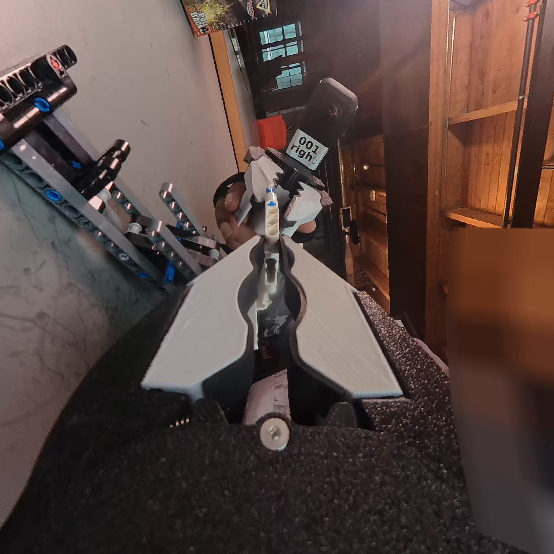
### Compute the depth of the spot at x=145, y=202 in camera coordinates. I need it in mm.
190 millimeters

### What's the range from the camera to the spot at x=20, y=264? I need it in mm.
95 millimeters

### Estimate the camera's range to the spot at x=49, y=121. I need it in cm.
10.3 centimeters

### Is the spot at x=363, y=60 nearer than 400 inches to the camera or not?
yes

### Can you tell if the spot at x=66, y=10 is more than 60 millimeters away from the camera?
yes

